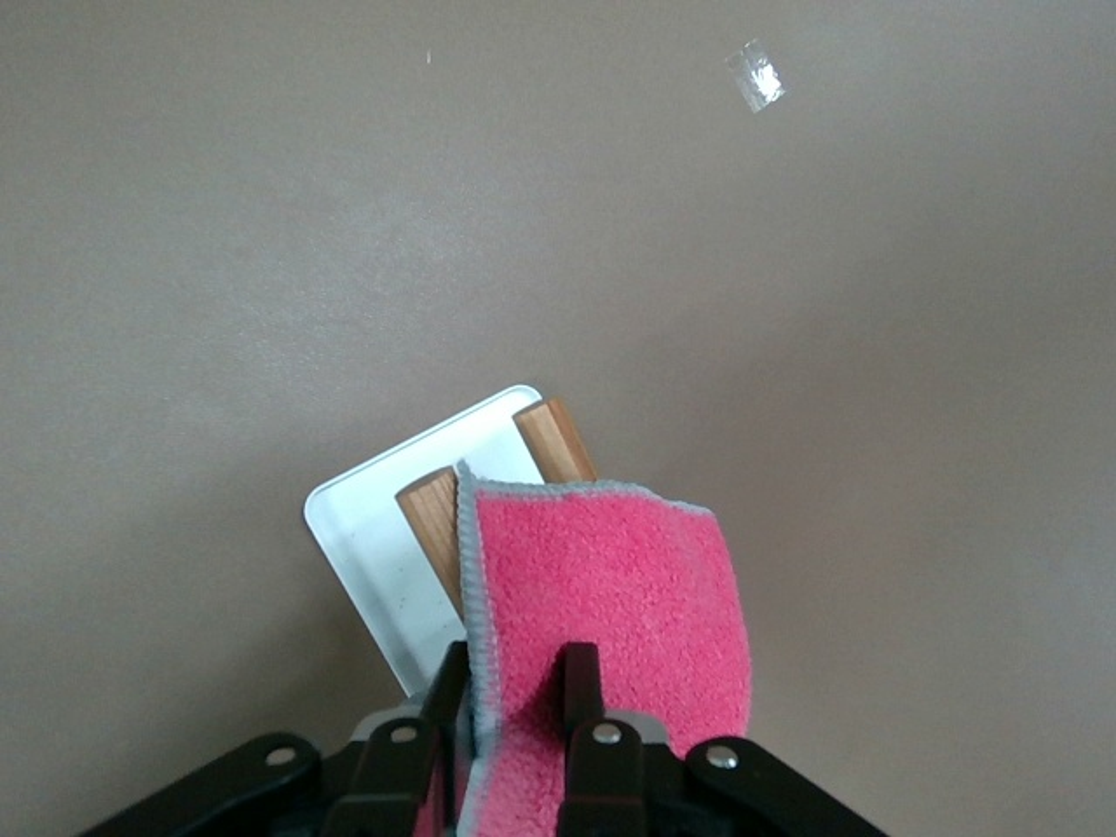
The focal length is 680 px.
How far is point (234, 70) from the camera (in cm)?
25.2
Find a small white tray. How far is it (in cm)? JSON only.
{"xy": [358, 523], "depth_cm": 26.5}
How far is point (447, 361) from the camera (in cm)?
28.0
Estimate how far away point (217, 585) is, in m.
0.250
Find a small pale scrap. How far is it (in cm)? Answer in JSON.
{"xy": [750, 65], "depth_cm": 33.2}
